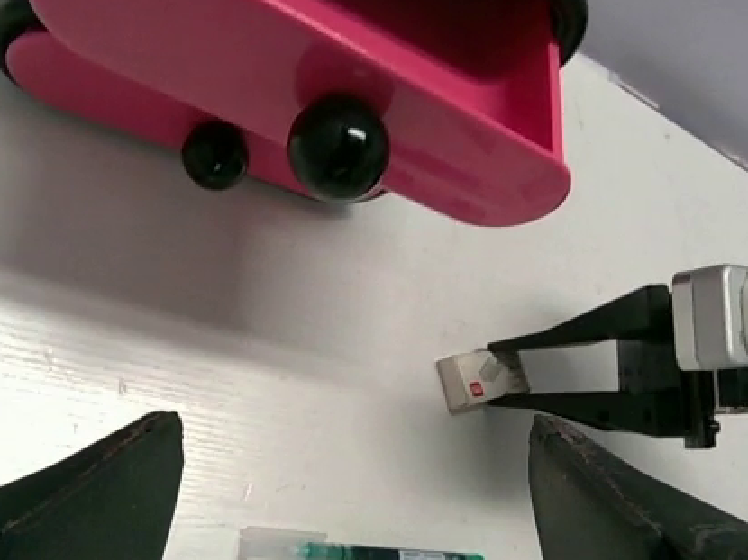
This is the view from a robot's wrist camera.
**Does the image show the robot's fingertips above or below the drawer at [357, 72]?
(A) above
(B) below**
B

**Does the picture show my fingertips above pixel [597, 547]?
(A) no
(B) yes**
B

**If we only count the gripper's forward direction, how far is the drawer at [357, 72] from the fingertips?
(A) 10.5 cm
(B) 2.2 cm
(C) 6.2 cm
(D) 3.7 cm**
A

